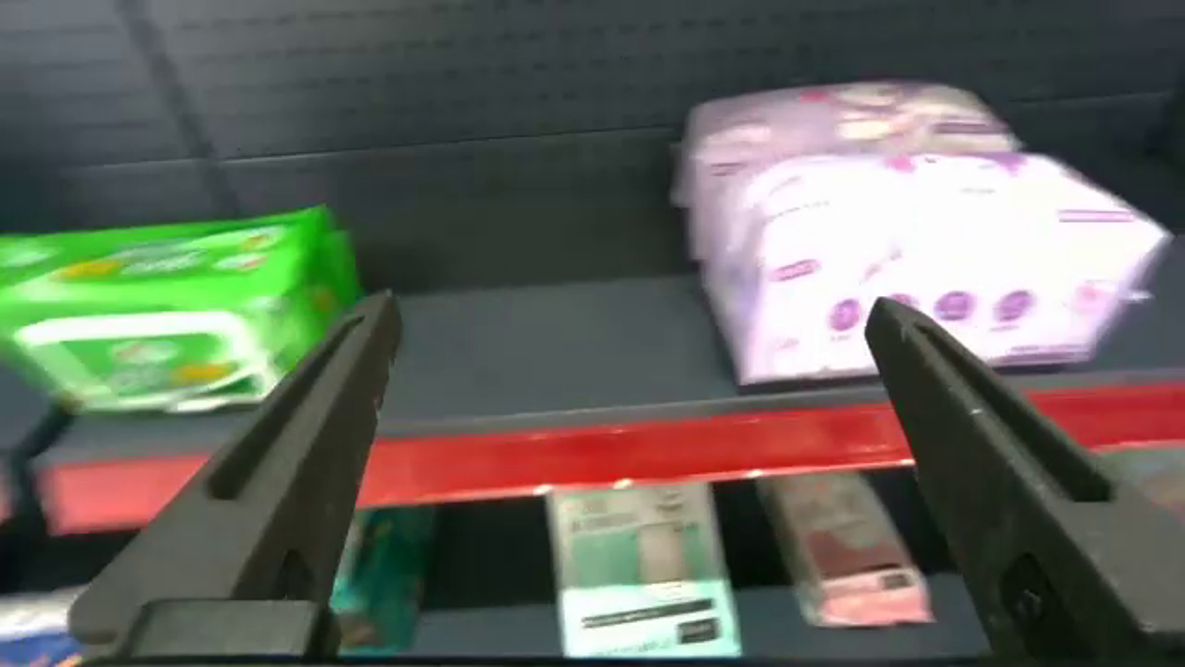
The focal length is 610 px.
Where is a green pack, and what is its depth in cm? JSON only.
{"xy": [176, 304], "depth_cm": 30.7}
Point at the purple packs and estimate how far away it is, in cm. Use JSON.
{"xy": [910, 241], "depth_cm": 31.1}
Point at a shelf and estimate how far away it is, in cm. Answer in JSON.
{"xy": [537, 352], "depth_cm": 39.6}
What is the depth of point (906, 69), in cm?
52.3
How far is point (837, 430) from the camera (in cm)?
35.0
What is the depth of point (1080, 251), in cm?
30.2
